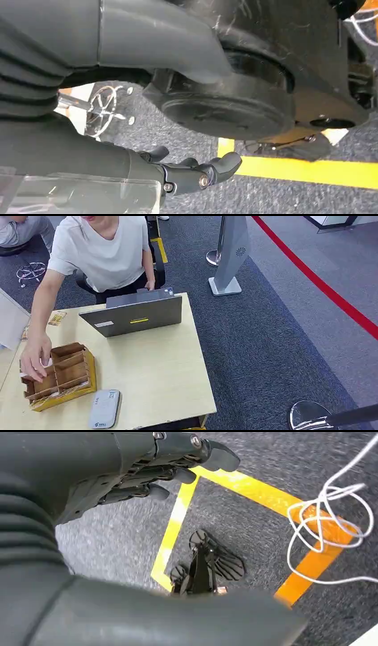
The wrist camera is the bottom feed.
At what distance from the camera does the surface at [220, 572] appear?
Approximately 0.763 m.

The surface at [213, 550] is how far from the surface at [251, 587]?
Approximately 0.200 m.

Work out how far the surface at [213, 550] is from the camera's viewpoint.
Approximately 0.741 m.

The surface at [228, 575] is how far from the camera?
Approximately 0.750 m.

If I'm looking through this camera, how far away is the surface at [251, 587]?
Approximately 0.728 m.

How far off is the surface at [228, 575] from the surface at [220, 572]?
Approximately 0.035 m.

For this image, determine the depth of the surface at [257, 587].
Approximately 0.715 m.

